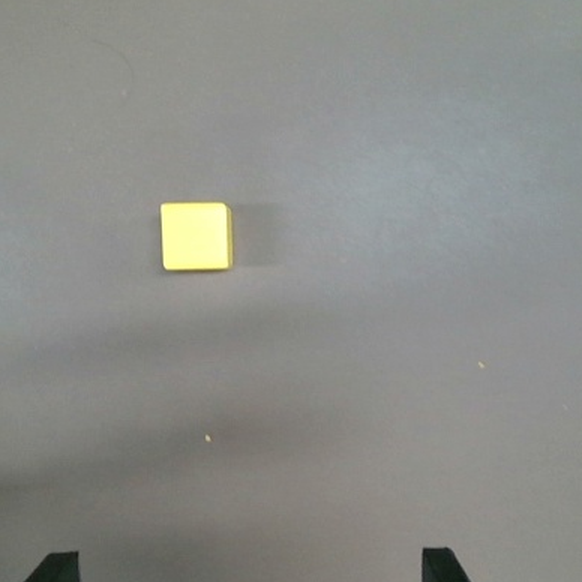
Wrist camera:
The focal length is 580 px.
Along the gripper's pointing direction, would the yellow block at 198,230 lie beyond a 500 mm advance? Answer: no
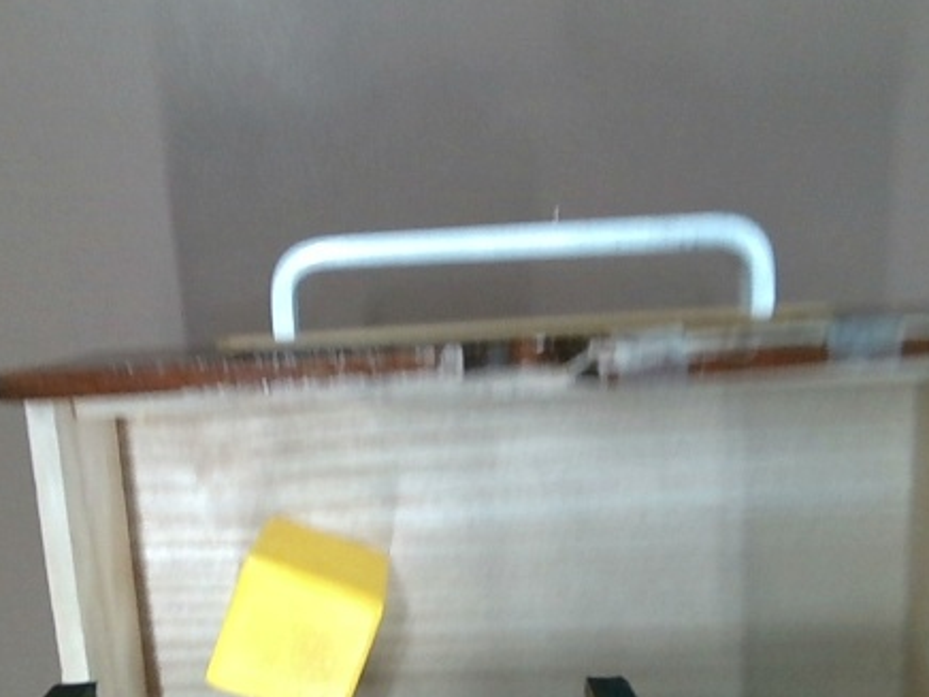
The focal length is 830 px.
Along the gripper's pointing direction, would the yellow block at 303,614 lie beyond a 200 mm advance? Answer: no
